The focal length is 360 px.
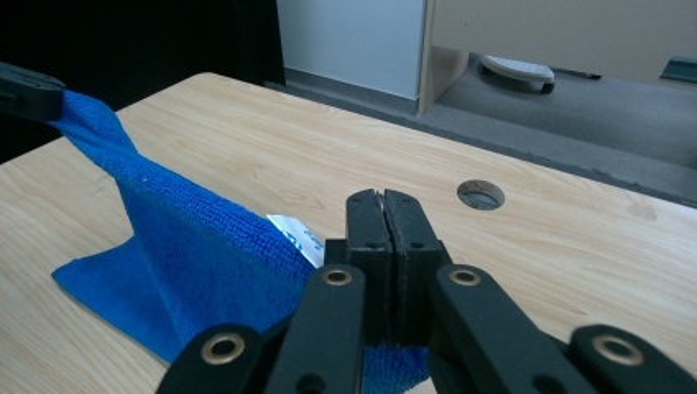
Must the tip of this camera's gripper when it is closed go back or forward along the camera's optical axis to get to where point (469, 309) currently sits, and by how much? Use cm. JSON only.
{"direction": "back", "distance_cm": 5.0}

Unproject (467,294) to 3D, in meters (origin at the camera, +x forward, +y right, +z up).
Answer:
(0.066, 0.023, -0.018)

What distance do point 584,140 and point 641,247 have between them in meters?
1.349

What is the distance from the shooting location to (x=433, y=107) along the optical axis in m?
1.702

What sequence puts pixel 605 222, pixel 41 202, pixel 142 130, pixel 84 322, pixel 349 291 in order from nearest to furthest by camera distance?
1. pixel 349 291
2. pixel 84 322
3. pixel 605 222
4. pixel 41 202
5. pixel 142 130

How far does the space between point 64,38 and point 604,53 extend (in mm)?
1778

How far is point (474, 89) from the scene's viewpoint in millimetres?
1810

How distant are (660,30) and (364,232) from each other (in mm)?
1419

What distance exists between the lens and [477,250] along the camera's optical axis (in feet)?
1.079

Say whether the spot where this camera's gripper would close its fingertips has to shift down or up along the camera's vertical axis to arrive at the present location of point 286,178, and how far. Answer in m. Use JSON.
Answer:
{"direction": "up", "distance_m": 0.031}

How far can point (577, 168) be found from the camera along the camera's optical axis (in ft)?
4.306

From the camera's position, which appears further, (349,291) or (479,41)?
(479,41)

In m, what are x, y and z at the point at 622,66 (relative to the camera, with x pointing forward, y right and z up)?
(1.144, 0.890, 0.426)

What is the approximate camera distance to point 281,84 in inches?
71.33

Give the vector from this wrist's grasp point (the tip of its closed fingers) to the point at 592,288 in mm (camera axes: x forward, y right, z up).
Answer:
(183, 196, -67)

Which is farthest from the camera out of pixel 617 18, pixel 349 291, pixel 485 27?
pixel 485 27

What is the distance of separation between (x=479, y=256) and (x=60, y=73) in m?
1.488

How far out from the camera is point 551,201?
37.3cm

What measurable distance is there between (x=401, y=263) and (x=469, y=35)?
1508 millimetres

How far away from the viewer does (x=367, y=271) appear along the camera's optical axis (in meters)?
0.082

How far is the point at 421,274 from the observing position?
0.265ft

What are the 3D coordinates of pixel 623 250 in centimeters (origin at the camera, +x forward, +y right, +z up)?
(32.2, 25.2, -4.8)

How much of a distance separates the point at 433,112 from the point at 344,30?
56.0cm

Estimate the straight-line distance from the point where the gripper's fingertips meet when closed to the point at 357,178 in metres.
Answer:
0.304

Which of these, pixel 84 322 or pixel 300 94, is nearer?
pixel 84 322

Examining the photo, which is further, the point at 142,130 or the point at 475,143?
the point at 475,143

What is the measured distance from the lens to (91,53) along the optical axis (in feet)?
4.132
